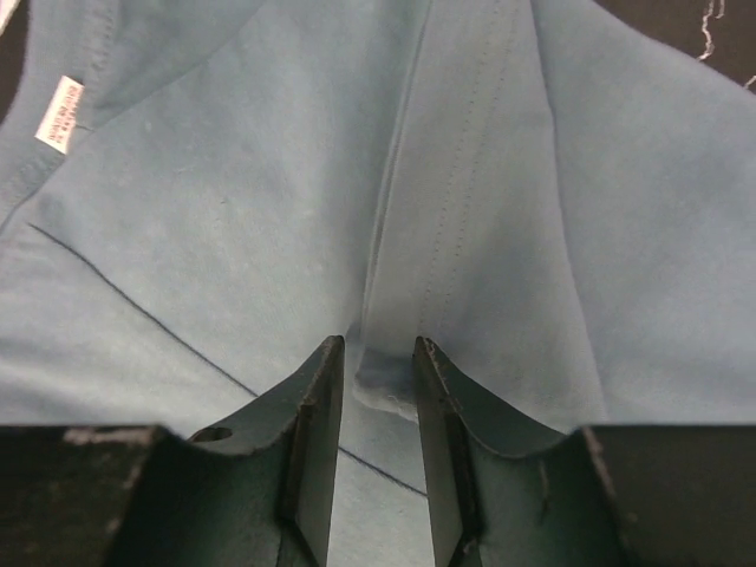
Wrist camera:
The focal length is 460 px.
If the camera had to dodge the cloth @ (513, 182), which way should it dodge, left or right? left
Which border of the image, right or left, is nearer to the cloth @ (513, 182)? right
